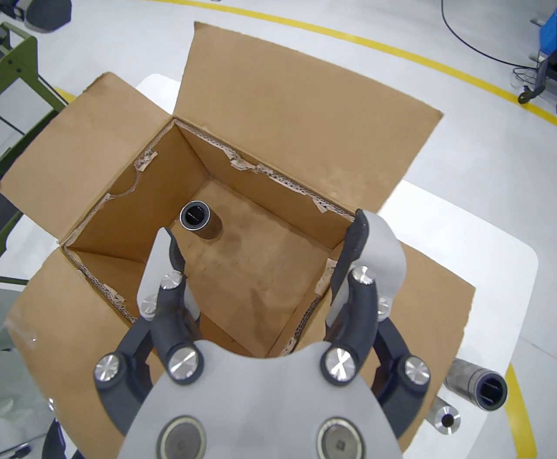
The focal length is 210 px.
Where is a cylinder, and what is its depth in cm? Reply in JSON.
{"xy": [198, 215], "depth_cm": 36.1}
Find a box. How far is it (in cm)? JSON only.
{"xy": [283, 139], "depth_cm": 23.5}
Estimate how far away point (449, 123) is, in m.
1.109
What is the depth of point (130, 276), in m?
0.304
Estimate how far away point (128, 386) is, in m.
0.063
